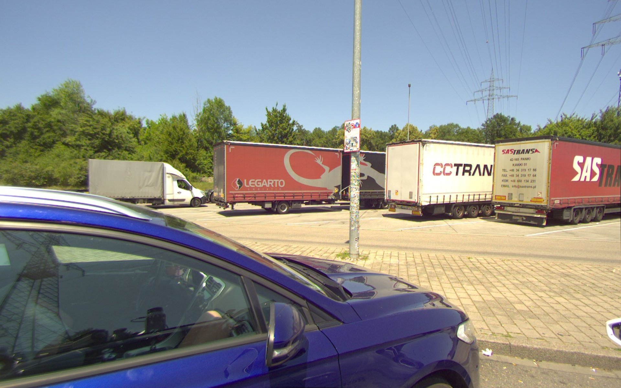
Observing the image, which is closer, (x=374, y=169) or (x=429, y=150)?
(x=429, y=150)

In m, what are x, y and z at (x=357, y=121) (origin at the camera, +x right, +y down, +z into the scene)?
(0.88, -1.44, 6.36)

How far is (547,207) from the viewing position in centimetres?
1556

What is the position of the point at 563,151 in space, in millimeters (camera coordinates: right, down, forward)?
(11768, -2030, 14931)

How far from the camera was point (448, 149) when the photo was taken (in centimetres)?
1679

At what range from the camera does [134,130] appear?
44866 millimetres

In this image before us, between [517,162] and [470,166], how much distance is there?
9.14ft

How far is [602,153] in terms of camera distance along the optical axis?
17083mm

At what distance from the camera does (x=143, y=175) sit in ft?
70.9

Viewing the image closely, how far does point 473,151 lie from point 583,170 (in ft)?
16.7

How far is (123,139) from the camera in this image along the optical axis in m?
39.5

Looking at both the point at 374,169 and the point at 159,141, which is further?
the point at 159,141

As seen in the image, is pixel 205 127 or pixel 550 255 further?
pixel 205 127

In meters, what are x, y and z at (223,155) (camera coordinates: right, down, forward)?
(-4.82, -2.16, 17.24)

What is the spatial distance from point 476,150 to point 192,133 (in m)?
38.3

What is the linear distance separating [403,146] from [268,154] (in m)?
7.51

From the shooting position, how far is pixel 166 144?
118ft

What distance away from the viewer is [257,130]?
149 feet

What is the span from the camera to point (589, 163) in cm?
1632

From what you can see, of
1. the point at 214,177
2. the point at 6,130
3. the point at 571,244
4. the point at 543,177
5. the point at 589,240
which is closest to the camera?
the point at 571,244

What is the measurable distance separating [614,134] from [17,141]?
69075 millimetres

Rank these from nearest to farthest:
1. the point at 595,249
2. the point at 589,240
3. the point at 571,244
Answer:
the point at 595,249
the point at 571,244
the point at 589,240

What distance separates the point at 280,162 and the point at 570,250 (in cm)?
1407
